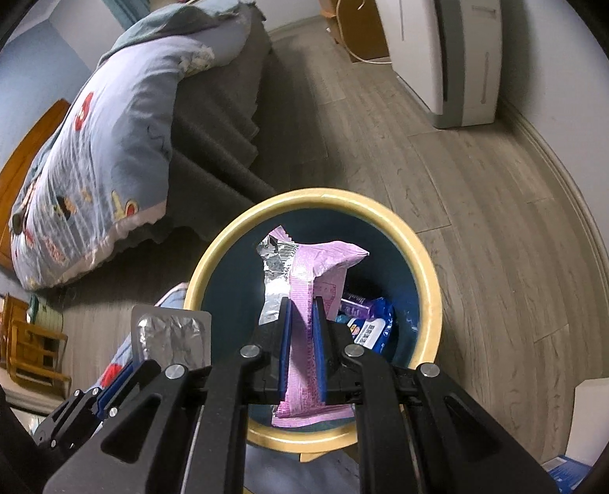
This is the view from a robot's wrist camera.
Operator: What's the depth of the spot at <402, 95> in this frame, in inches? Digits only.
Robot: 27.0
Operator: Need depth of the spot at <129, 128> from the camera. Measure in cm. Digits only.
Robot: 19.7
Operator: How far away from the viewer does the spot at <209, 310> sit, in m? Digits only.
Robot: 0.264
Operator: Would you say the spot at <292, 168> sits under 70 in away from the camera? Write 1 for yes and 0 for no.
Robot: 1
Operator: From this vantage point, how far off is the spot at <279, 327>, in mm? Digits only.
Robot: 96
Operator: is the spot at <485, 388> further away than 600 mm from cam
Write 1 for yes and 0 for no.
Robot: 0
